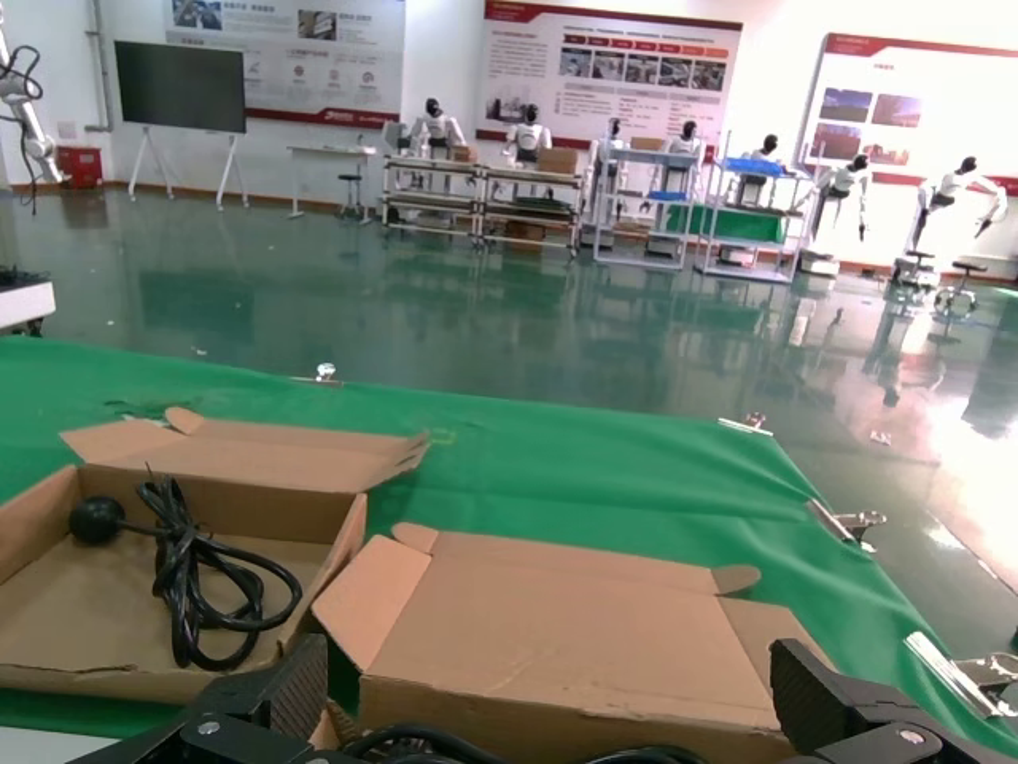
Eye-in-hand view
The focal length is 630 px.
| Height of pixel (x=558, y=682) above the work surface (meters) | 0.04 |
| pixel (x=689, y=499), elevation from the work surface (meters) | 0.00 |
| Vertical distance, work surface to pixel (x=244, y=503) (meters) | 0.03 |
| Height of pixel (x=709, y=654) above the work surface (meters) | 0.03 |
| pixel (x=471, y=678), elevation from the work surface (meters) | 0.05 |
